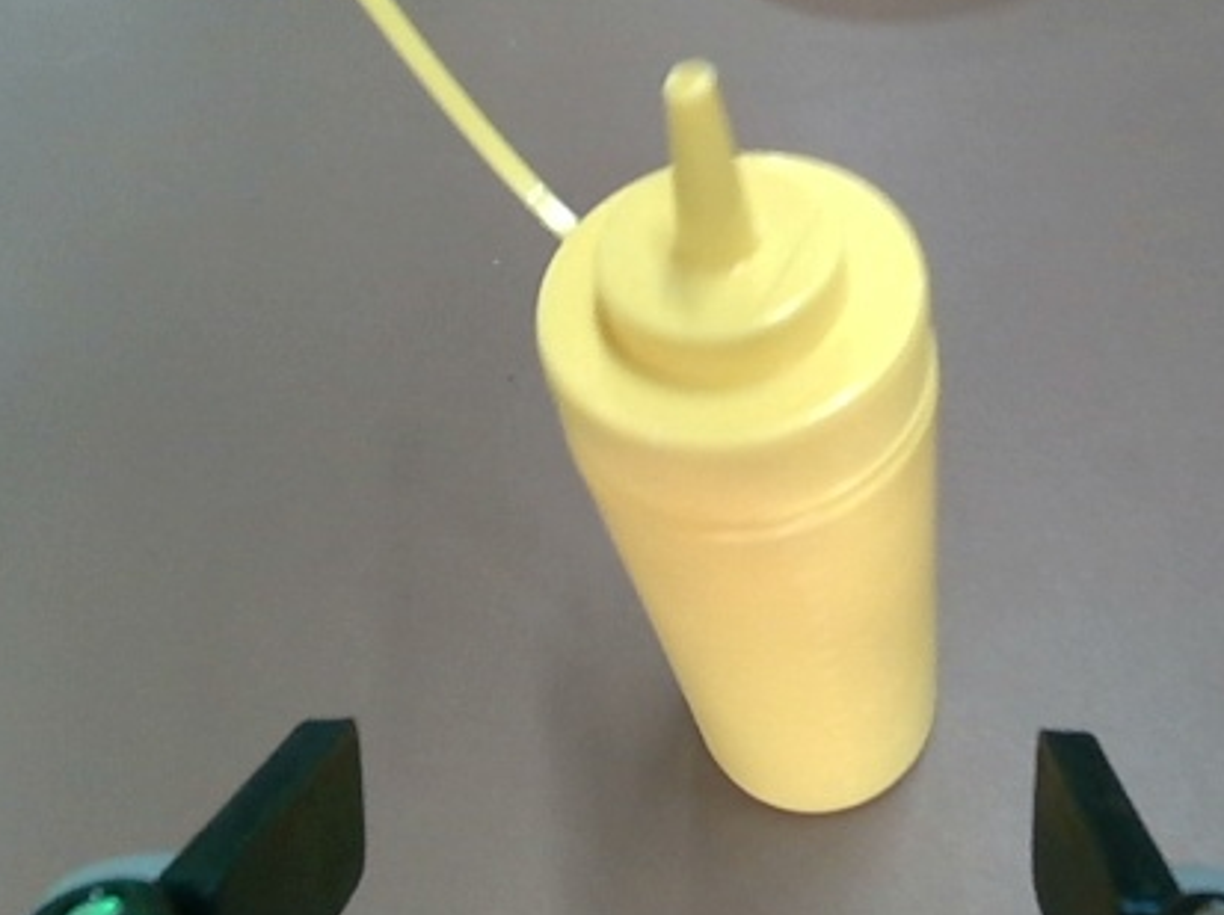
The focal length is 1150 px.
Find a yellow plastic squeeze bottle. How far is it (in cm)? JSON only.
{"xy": [733, 306], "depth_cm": 16.3}
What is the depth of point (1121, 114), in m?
0.427
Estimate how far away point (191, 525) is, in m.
0.355
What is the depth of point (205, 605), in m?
0.337
